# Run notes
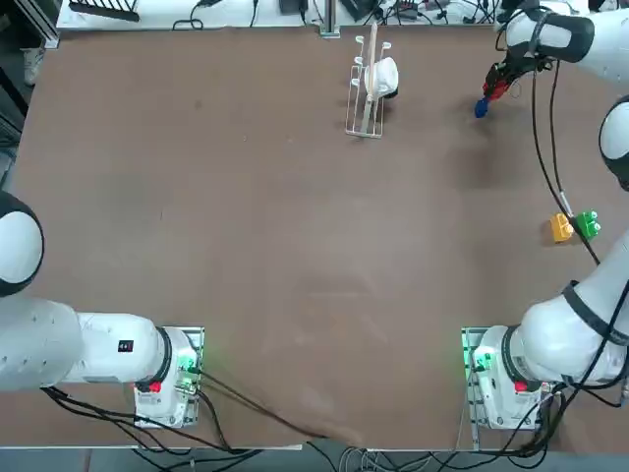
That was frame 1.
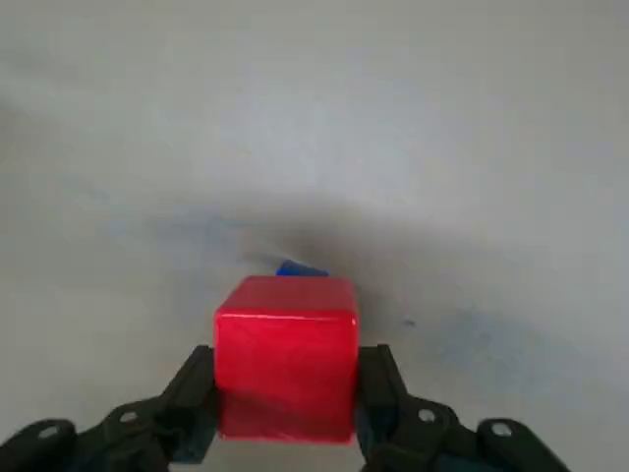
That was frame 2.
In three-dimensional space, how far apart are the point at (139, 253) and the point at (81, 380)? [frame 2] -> Best guess: 104 mm.
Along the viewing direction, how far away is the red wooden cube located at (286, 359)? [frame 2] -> About 117 mm.
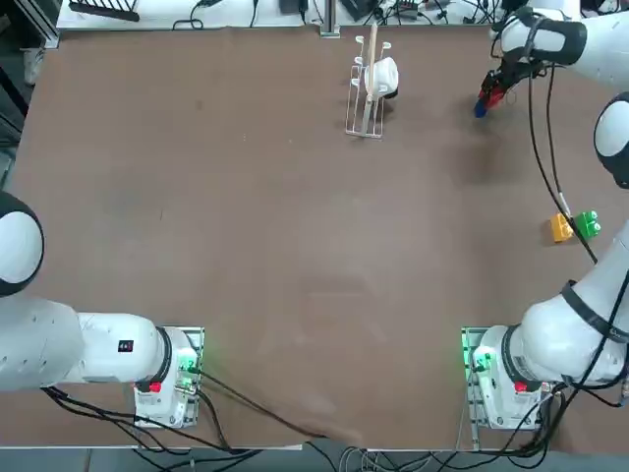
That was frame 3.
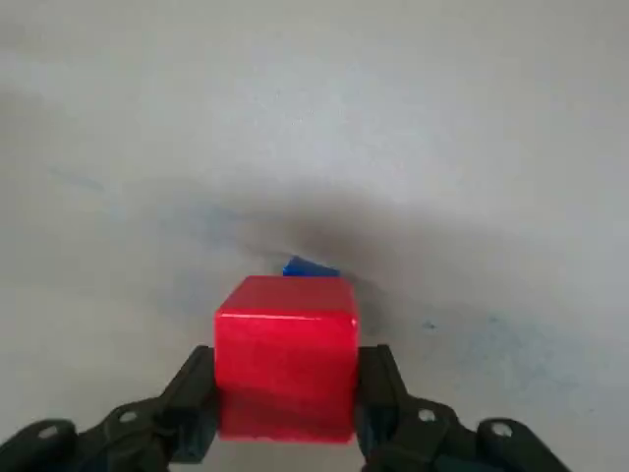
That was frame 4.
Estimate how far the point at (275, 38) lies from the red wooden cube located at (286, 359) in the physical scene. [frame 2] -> Close to 206 mm.
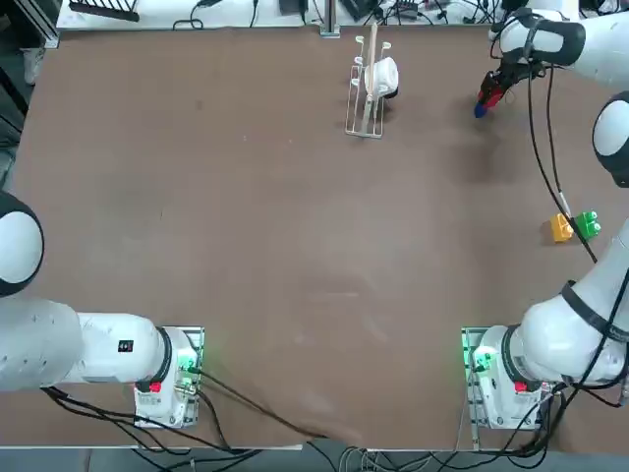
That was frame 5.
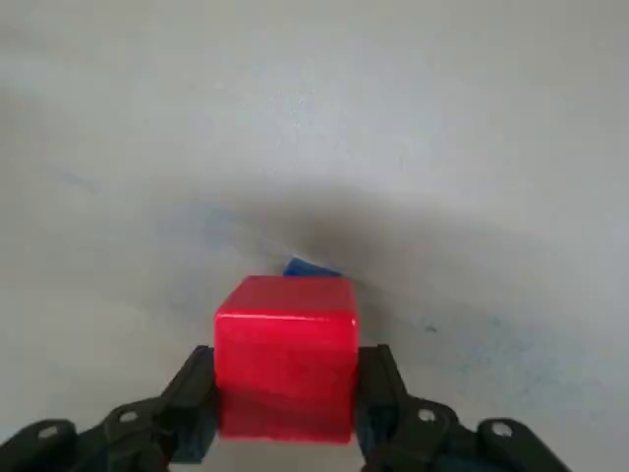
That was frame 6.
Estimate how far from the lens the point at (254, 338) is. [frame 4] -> That's 116 mm.
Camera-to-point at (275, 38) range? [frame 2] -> The camera is 239 mm from the point at (275, 38).
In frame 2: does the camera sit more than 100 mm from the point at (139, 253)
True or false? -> True
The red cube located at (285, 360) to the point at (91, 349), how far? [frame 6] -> I get 190 mm.
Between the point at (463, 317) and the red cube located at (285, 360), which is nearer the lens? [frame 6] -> The red cube located at (285, 360), by the look of it.
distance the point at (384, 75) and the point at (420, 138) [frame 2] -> That's roughly 46 mm.
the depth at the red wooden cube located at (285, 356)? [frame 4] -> 116 mm.
